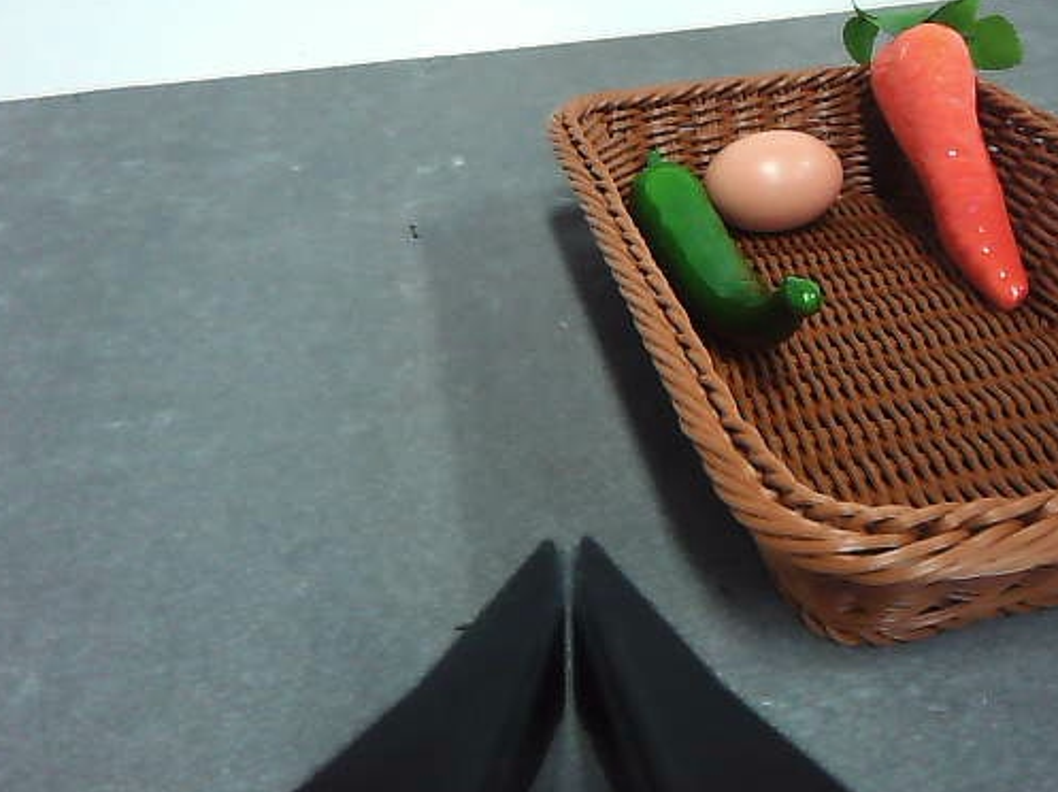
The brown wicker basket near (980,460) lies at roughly 30.1 cm from the camera.
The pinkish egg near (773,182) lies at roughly 40.5 cm from the camera.
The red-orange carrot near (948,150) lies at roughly 38.8 cm from the camera.
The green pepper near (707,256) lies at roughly 36.0 cm from the camera.
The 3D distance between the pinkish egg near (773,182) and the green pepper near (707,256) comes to 6.6 cm.
